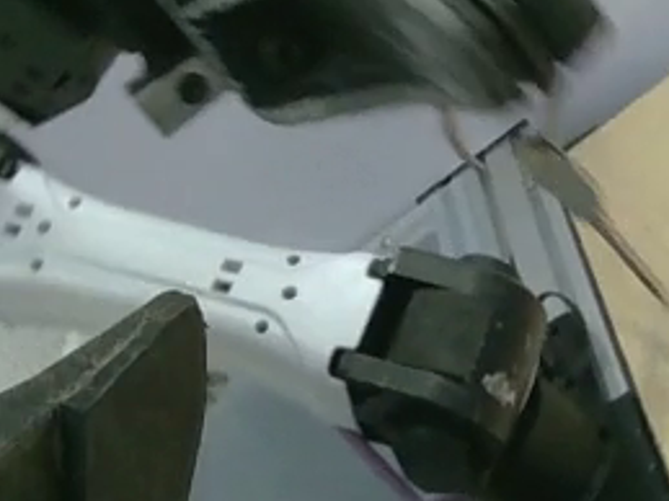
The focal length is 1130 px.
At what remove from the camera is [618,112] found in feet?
2.446

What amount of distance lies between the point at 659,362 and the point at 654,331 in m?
0.021

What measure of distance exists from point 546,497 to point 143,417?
1.349 ft

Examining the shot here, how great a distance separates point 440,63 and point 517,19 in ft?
0.038

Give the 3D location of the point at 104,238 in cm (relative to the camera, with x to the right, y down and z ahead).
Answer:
(-10.1, -0.6, 52.0)

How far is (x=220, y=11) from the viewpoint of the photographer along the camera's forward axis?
0.621ft

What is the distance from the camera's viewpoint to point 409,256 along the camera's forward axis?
48.3 cm

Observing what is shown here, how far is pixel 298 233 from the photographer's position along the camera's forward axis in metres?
0.817

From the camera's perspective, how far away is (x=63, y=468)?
10.2 cm

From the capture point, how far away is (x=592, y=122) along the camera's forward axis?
0.751 m

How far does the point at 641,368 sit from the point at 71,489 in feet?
1.625

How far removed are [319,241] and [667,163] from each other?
27.7cm

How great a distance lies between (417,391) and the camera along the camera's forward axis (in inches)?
17.61

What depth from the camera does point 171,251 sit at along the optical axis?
1.670ft

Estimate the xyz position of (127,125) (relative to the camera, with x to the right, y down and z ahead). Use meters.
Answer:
(-0.133, -0.083, 0.756)

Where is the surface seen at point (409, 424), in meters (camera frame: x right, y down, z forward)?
(0.032, 0.071, 0.462)

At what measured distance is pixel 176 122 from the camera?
0.706ft
